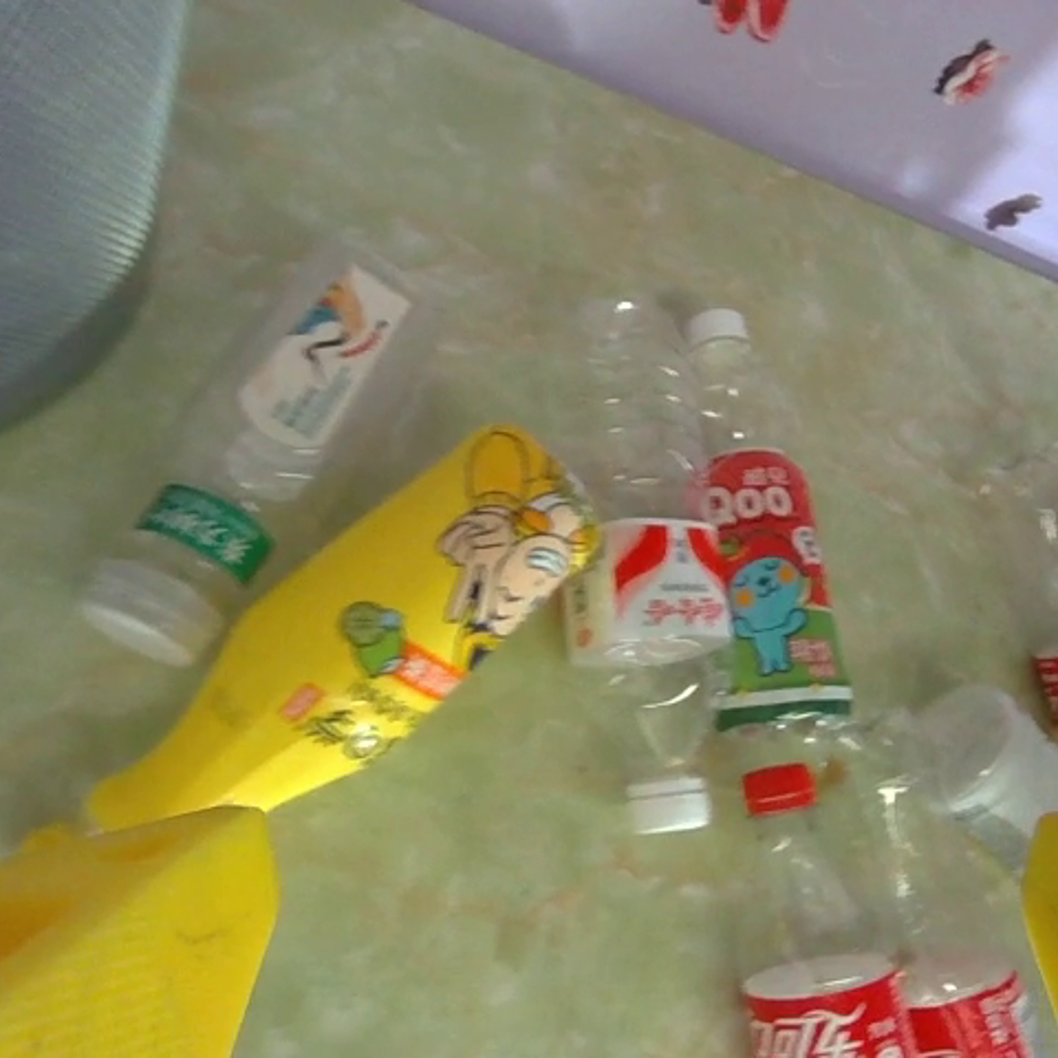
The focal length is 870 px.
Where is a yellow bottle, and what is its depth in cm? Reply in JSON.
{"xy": [362, 640], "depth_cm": 27.2}
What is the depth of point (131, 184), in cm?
25.1
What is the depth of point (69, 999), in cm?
6.2
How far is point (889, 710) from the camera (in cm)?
46.1
